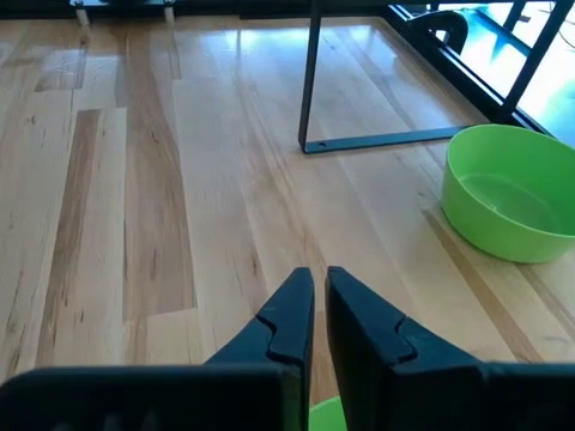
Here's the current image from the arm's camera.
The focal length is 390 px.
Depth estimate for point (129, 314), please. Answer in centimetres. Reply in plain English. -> About 23.1 centimeters from the camera.
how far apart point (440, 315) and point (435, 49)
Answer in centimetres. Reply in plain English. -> Roughly 37.9 centimeters in a straight line.
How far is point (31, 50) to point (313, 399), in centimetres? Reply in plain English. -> approx 47.7 centimeters
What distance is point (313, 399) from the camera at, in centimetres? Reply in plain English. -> 20.7 centimeters.
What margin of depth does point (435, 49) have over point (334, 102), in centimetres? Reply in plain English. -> My estimate is 7.8 centimeters.
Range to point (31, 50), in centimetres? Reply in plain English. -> Roughly 43.6 centimeters.
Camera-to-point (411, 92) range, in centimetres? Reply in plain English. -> Approximately 44.2 centimeters.
